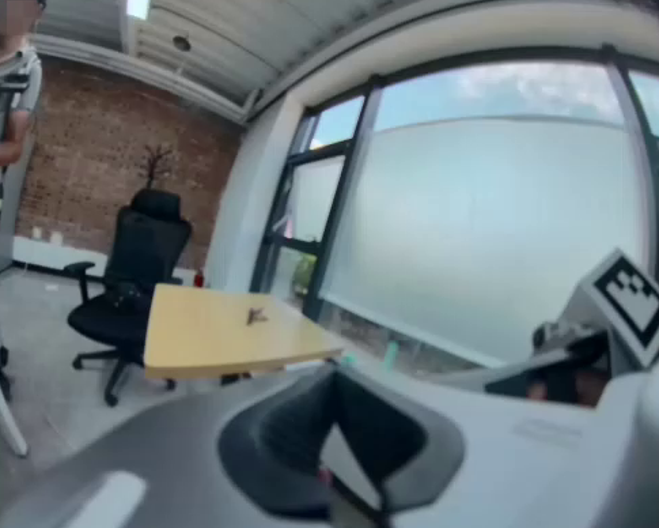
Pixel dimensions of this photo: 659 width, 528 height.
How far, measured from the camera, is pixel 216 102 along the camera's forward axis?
1998 mm

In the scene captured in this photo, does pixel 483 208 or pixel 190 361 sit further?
pixel 483 208

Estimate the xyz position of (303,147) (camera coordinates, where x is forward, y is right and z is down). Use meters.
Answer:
(2.110, -0.290, -1.302)

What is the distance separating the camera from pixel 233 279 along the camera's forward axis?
1936 mm

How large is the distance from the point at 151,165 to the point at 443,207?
292.3 cm

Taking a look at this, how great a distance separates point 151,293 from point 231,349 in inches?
40.35

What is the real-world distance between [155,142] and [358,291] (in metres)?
2.995

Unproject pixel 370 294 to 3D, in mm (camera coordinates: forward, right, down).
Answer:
(1240, 251, 189)

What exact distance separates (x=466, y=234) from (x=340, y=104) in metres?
1.806

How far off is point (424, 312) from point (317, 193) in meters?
1.351

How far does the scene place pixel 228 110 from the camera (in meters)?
2.154

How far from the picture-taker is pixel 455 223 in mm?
950

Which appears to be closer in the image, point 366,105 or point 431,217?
point 431,217

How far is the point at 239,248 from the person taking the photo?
1.928m

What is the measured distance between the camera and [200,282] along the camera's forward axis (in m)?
2.233

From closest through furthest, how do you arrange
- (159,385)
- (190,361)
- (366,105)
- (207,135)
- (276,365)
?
(190,361) → (276,365) → (159,385) → (366,105) → (207,135)

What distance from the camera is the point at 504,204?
786 millimetres

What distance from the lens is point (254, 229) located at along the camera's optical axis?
199.6cm

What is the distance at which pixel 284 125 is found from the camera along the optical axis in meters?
1.947

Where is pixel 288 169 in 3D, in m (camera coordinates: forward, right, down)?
(2.034, -0.430, -0.998)

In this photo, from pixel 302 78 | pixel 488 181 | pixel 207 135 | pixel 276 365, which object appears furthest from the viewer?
pixel 207 135

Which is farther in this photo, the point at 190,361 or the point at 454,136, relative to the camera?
the point at 454,136

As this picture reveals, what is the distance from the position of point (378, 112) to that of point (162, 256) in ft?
6.310
